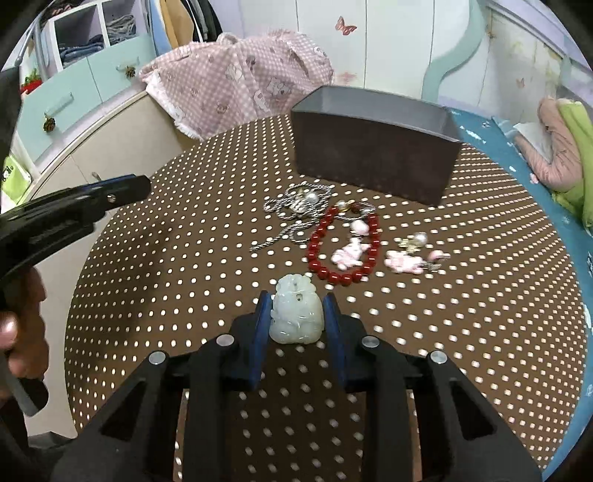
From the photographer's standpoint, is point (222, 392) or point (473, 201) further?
point (473, 201)

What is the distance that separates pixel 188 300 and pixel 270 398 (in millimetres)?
87

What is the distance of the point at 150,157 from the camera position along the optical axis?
2.570 ft

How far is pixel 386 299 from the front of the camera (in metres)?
0.13

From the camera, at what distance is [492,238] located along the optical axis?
150mm

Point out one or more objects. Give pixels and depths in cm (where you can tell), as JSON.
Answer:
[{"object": "silver chain necklace", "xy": [296, 207]}, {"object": "red bead bracelet", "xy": [342, 244]}, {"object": "brown polka-dot tablecloth", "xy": [185, 296], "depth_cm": 14.8}, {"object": "dark open box", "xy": [374, 161], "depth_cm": 17.2}, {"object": "pale jade pendant", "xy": [295, 315], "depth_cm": 11.5}]

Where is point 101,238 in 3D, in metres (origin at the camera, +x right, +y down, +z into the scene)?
(-0.230, -0.004, 0.199)

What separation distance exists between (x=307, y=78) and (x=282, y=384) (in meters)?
1.17

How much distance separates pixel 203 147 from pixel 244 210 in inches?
6.46

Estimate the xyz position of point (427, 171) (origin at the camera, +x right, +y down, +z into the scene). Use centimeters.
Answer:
(10.5, -5.6, 15.6)

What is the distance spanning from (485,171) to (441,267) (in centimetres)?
18.7

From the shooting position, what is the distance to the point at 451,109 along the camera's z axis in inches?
39.10

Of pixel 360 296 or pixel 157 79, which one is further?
pixel 157 79

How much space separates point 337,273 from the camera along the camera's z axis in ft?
0.47

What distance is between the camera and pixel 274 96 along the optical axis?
778mm

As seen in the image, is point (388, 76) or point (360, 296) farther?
point (388, 76)

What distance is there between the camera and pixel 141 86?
2.174ft

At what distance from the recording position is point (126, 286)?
156mm
